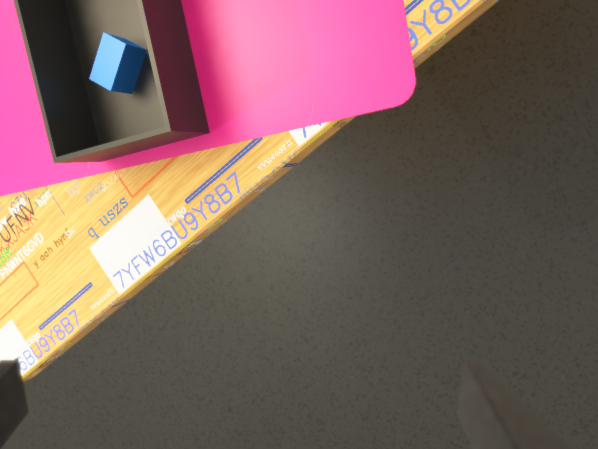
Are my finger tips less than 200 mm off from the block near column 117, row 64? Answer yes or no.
No

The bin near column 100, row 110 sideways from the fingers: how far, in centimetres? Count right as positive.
-15.0

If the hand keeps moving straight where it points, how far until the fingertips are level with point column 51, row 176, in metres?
0.360

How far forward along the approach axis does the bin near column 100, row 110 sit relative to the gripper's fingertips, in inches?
13.6

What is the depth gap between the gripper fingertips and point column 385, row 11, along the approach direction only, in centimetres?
27.4

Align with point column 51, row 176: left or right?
left

